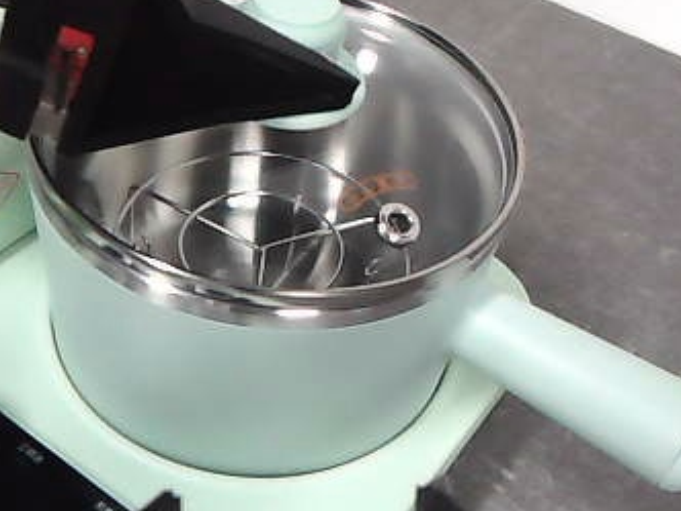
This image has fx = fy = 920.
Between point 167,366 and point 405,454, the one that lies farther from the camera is point 405,454.
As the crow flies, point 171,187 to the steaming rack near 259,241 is 1.5 in.
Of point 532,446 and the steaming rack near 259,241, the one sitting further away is point 532,446.
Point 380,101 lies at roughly 13.1 in from the camera.
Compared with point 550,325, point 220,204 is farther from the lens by 2.1 in.
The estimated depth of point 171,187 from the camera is 13.3 in.
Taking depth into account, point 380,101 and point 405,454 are 4.9 in apart.
